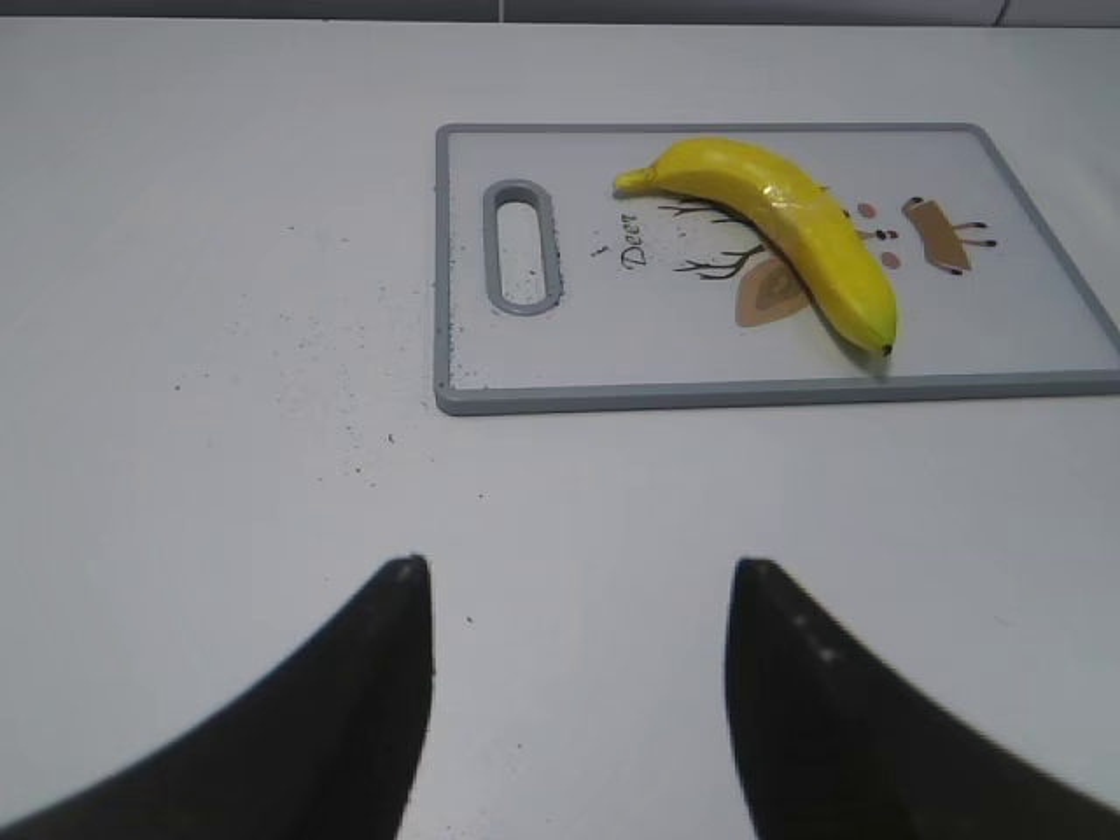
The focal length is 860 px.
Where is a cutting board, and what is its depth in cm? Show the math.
Location: (651, 301)
Endpoints: (438, 269), (1077, 269)
Apparent span = 1077 - 438 = 639 px
Real span ~ 35.3 cm
Distance = focal length * real span / apparent span = 860 * 35.3 / 639 = 47.5 cm
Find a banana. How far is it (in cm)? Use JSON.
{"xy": [732, 174], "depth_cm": 48.0}
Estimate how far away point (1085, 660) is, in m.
0.343
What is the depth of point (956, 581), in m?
0.363
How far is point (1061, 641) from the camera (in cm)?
34.8
